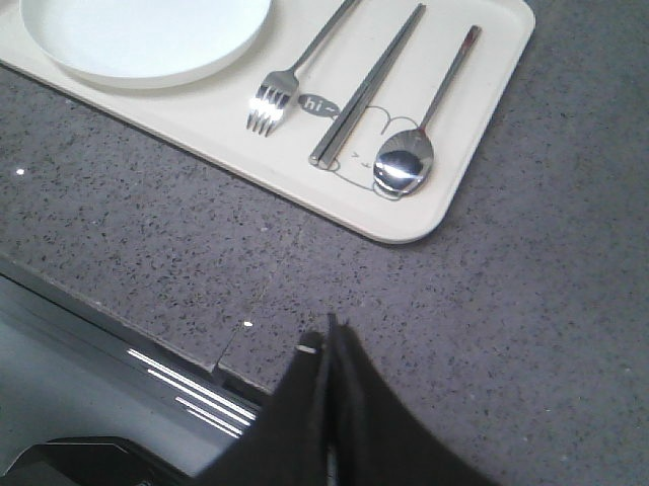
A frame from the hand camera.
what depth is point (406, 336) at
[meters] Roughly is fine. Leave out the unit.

0.28

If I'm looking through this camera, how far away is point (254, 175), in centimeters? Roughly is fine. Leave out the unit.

31

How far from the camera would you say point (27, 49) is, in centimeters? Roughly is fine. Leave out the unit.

37

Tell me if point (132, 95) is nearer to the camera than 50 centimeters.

Yes

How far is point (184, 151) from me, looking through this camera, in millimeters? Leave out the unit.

334

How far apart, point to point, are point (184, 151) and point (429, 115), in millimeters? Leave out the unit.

171

